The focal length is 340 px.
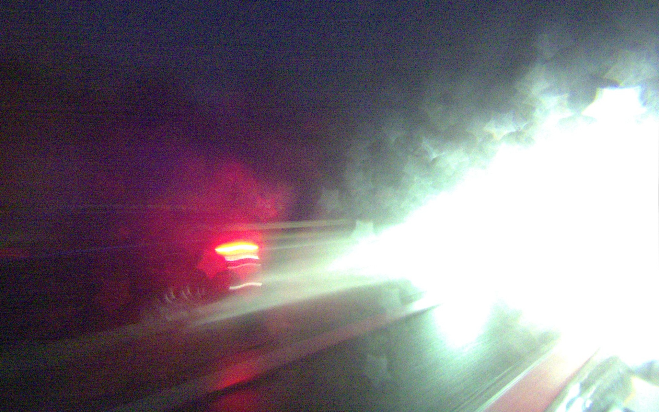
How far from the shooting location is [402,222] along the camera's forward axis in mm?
26465

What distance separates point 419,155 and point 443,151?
8.31 m

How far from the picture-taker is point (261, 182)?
2370cm

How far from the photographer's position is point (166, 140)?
62.6ft

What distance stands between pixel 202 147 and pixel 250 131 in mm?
4021

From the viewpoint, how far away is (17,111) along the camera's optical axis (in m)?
14.1

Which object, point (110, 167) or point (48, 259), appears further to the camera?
point (110, 167)

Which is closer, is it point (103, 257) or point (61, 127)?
point (103, 257)

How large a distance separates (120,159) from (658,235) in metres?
28.4

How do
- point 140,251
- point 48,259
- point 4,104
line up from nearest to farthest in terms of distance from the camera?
point 48,259 → point 140,251 → point 4,104

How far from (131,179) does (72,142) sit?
751 cm

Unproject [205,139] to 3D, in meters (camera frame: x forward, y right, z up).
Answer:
(22.84, -8.05, 4.05)

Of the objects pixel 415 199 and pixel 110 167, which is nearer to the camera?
pixel 110 167

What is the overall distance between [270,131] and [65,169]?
11.5 metres

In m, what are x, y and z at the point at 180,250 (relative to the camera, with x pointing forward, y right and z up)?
(4.02, -1.71, -0.54)

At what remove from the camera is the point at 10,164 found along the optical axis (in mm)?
16802

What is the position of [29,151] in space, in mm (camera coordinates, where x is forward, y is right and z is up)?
(14979, -12994, 2135)

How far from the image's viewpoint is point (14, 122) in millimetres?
15717

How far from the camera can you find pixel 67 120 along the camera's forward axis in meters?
15.8

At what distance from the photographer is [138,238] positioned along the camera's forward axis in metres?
3.85

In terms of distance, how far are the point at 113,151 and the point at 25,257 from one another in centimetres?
1576

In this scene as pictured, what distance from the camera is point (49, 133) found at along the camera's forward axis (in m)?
15.7

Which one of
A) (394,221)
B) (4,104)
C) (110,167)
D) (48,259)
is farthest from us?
(394,221)
